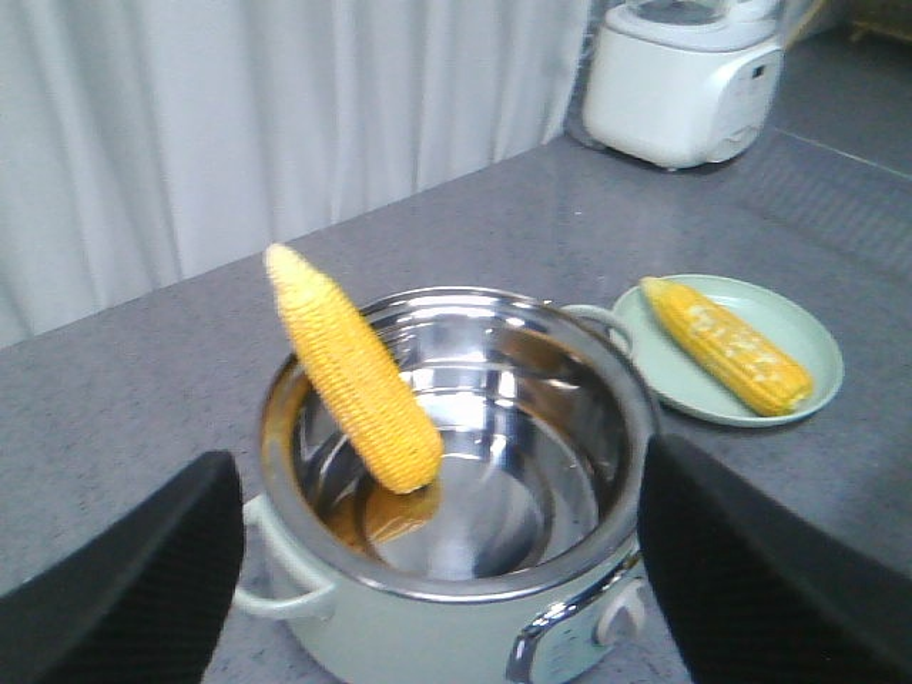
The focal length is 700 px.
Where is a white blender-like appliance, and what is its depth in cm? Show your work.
Pixel: (686, 70)
Endpoints: (587, 84), (775, 84)
Size in the image = 775 − 587 = 188 px
Real size ≈ 23.8 cm
Distance = focal length × real size / size in the image = 700 × 23.8 / 188 = 88.6 cm
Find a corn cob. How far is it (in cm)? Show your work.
Pixel: (738, 356)
Endpoints: (642, 279), (797, 404)
Size in the image = √((797 − 642)² + (404 − 279)²) = 199 px
Real size ≈ 17.8 cm
Distance = focal length × real size / size in the image = 700 × 17.8 / 199 = 62.6 cm
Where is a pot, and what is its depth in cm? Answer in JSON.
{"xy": [530, 533], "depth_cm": 47.2}
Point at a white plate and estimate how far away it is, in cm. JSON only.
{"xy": [679, 381], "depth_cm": 63.0}
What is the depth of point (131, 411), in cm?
59.9
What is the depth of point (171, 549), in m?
0.091
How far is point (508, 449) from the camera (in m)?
0.513
